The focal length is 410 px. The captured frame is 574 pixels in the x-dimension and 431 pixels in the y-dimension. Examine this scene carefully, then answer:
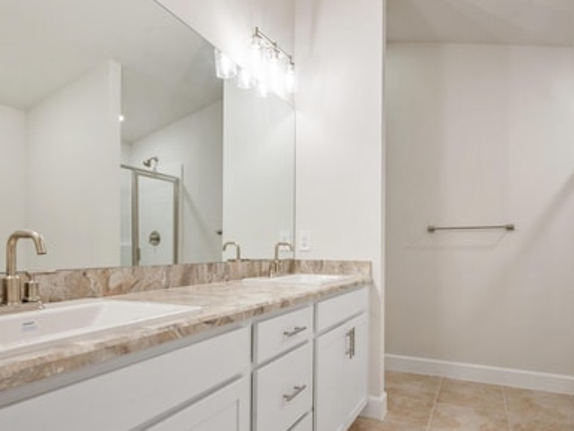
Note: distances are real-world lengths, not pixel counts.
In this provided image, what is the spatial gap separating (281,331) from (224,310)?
13.0 inches

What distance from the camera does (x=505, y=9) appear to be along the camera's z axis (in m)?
2.63

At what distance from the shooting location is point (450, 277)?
9.89 feet

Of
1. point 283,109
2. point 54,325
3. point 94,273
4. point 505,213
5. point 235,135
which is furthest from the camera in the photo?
point 505,213

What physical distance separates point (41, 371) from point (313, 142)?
6.97 ft

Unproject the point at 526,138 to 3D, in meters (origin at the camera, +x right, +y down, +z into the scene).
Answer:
(1.64, -0.52, 2.89)

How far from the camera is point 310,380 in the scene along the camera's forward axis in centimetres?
148

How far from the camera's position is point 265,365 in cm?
117

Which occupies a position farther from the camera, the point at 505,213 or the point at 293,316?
the point at 505,213

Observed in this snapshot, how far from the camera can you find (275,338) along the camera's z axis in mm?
1236

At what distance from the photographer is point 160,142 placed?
1577 millimetres

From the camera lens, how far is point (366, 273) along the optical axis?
90.5 inches

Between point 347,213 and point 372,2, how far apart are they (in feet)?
3.95

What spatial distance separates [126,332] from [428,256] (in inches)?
107

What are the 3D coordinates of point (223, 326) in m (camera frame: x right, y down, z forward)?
(-0.16, 0.27, 1.00)

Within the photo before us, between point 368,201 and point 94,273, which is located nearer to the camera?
point 94,273

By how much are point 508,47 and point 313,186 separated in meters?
1.79

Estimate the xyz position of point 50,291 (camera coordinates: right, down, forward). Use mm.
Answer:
(-648, 208, 1114)

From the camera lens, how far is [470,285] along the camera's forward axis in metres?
2.96

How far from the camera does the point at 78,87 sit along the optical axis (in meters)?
1.25

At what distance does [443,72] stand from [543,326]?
1.92 meters

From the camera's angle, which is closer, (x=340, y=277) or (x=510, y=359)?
(x=340, y=277)

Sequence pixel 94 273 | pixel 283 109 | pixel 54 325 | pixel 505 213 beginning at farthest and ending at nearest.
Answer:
pixel 505 213, pixel 283 109, pixel 94 273, pixel 54 325
